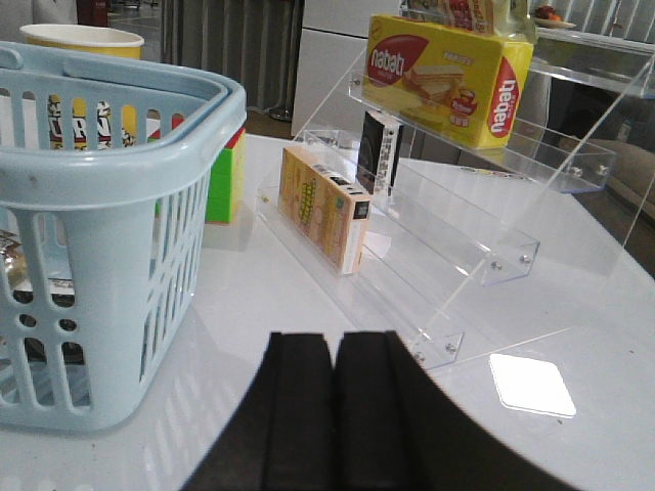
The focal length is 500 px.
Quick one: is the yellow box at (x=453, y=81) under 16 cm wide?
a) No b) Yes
b)
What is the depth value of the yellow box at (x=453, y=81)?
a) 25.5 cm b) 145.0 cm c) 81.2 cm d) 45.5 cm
d)
